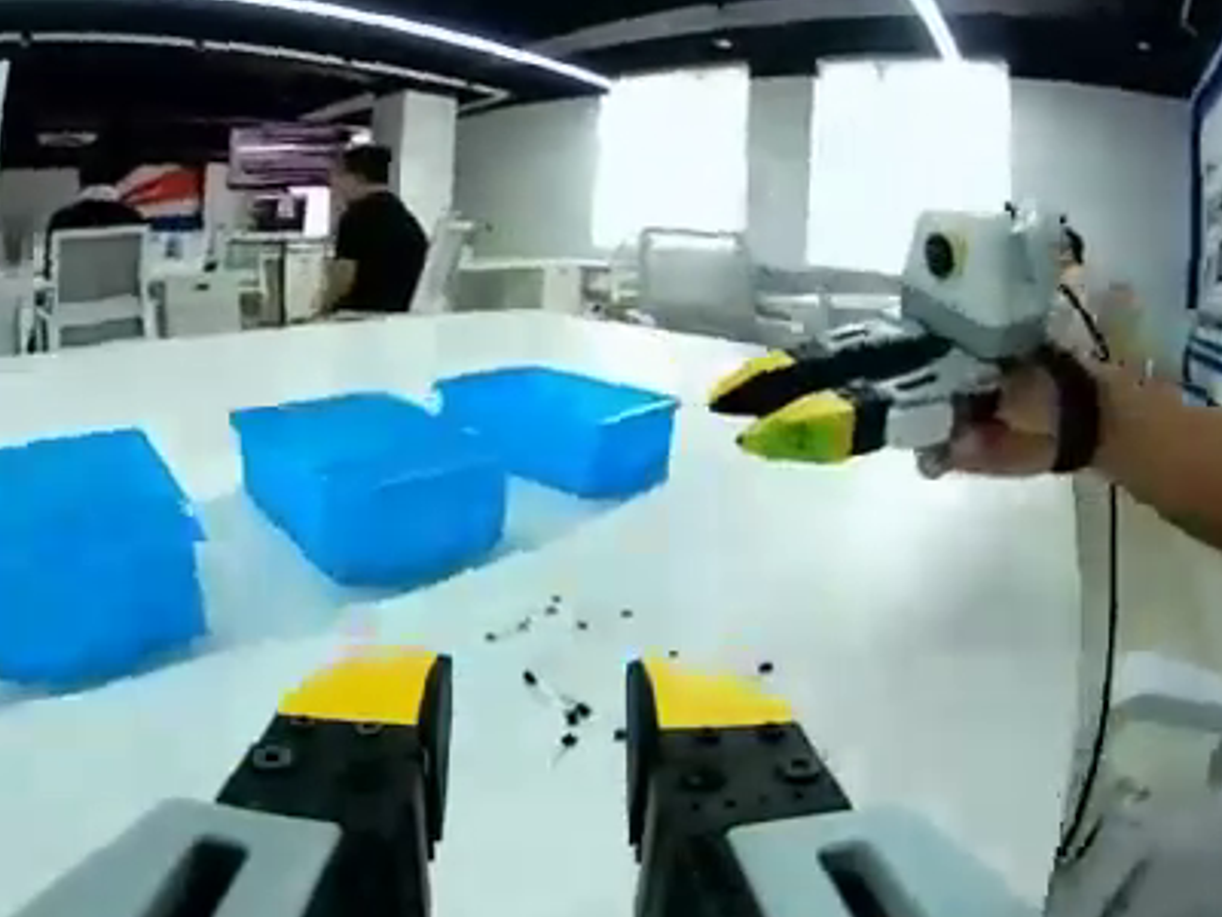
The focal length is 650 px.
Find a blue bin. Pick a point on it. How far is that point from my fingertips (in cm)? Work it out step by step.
Where the fingertips would meet: pixel (506, 617), depth ≈ 12.4 cm
Blue bin: pixel (591, 438), depth ≈ 41.6 cm
Forward = object depth - fingertip depth = 41.6 - 12.4 = 29.2 cm
Right of the fingertips ≈ 4.9 cm
Down from the fingertips ≈ -0.5 cm
Distance = √(forward² + right² + down²) = √(29.2² + 4.9² + (-0.5)²) = 29.6 cm
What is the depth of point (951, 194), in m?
3.59
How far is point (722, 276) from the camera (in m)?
2.34
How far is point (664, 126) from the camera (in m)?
4.83
